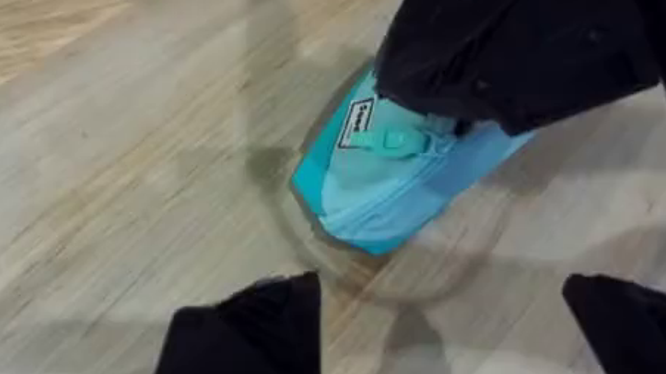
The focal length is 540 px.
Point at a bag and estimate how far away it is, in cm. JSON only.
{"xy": [386, 184], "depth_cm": 27.5}
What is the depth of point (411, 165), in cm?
26.6
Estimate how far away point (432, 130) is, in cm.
26.2
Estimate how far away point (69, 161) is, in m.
0.30
